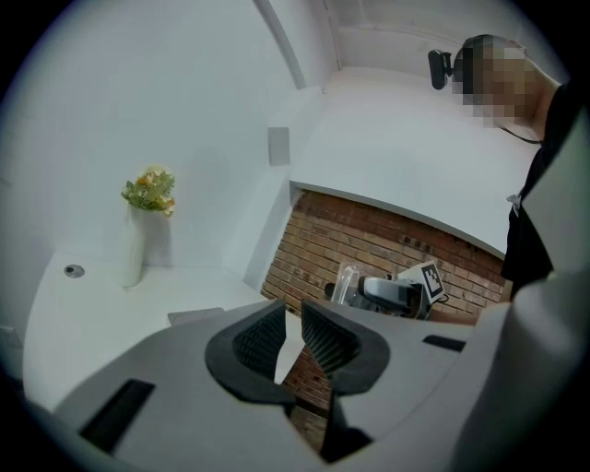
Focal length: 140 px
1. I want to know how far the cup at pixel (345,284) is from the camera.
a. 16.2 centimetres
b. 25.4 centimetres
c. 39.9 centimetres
a
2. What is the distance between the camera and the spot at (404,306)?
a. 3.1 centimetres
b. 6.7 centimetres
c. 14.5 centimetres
c
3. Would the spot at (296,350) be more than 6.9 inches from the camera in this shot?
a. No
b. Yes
b
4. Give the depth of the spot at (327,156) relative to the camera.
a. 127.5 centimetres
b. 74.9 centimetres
b
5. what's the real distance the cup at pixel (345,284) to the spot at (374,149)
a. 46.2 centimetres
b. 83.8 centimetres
b
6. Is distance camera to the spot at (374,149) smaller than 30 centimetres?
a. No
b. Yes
a
